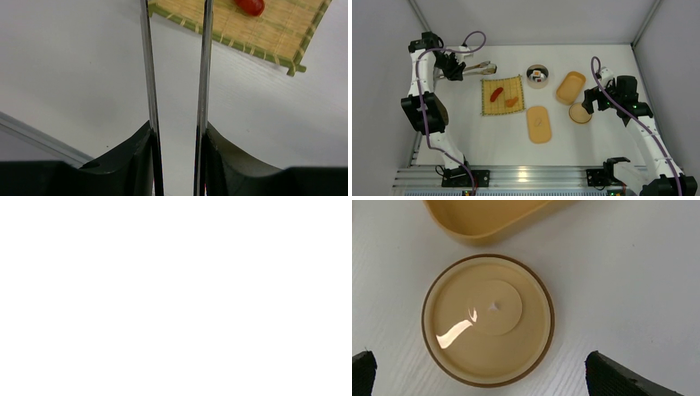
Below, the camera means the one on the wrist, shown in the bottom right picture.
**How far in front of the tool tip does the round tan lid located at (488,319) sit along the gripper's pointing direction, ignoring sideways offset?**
10.2 centimeters

